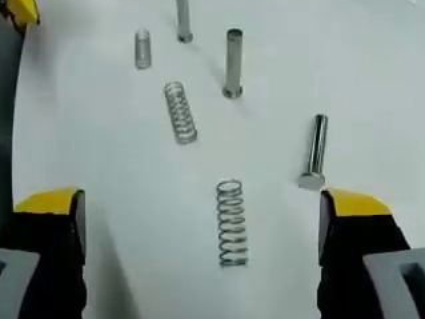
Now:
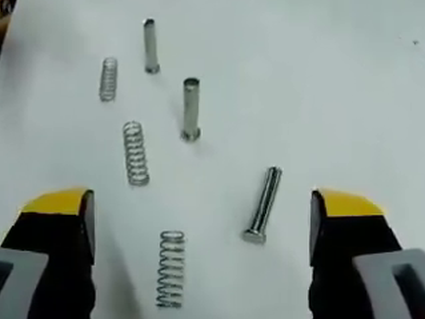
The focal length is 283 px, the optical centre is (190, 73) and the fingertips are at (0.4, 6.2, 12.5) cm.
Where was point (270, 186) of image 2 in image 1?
[319, 131]
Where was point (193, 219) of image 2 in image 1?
[247, 171]
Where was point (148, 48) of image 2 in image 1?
[181, 16]
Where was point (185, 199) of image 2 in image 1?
[236, 152]
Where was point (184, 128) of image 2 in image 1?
[226, 86]
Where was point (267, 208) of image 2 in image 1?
[320, 150]
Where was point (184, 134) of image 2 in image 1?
[226, 91]
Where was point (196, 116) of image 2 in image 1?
[240, 69]
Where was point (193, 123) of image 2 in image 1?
[236, 80]
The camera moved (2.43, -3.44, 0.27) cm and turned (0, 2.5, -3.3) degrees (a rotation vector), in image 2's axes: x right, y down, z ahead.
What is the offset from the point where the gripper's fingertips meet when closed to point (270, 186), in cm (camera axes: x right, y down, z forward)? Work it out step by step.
Same point in image 1: (319, 131)
Lens distortion: too large to triangulate
Estimated depth ≈ 18.9 cm
Right of the camera ≈ 5.8 cm
Down from the camera ≈ 8.2 cm
From the fingertips = (right, down, depth) - fingertips = (5.8, 8.2, 18.9) - (0.4, 6.2, 12.5) = (5.4, 2.0, 6.4) cm
Between the fingers? no
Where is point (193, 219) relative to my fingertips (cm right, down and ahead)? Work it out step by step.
Same point in image 1: (247, 171)
Lens distortion: too large to triangulate
Estimated depth ≈ 17.7 cm
Right of the camera ≈ 0.2 cm
Down from the camera ≈ 10.1 cm
From the fingertips = (right, down, depth) - fingertips = (0.2, 10.1, 17.7) - (0.4, 6.2, 12.5) = (-0.2, 3.9, 5.2) cm
Between the fingers? no
